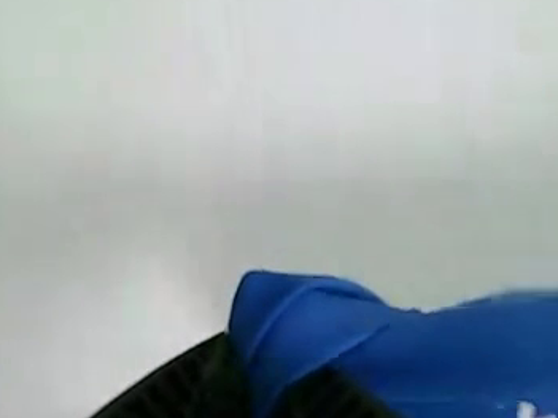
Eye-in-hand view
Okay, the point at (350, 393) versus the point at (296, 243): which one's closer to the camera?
point at (350, 393)
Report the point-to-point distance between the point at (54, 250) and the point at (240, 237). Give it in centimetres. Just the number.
5.9
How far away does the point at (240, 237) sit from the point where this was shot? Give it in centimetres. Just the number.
22.1
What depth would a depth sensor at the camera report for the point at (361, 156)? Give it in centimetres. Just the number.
22.1
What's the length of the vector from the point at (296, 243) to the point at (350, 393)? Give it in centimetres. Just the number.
10.5
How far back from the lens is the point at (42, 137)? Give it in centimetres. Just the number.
23.4
